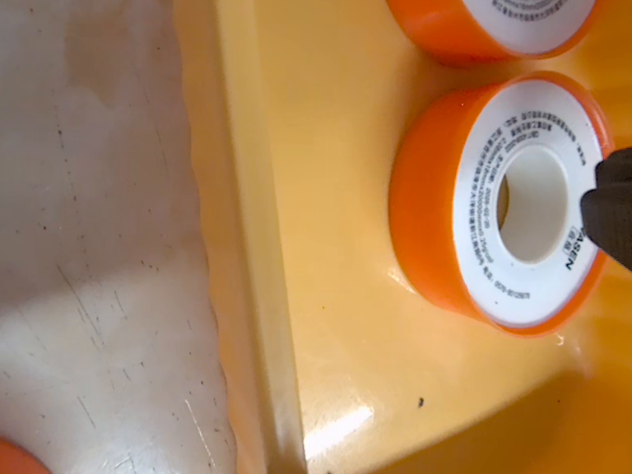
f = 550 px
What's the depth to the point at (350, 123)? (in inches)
The depth is 6.1 in.
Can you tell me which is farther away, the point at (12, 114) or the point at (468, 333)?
That's the point at (468, 333).
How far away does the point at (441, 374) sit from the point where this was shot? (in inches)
It's about 7.2 in away.
